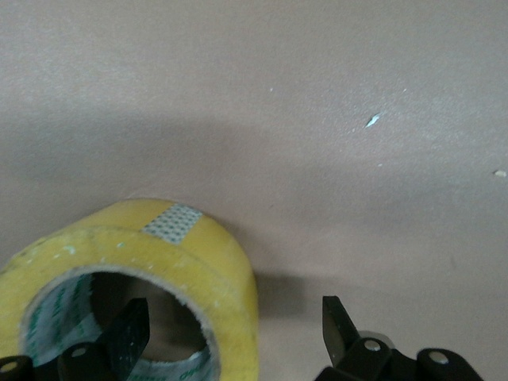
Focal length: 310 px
pre-approach gripper alignment for the tape at 164,244 (inches; count right and down as positive) = -1, -2
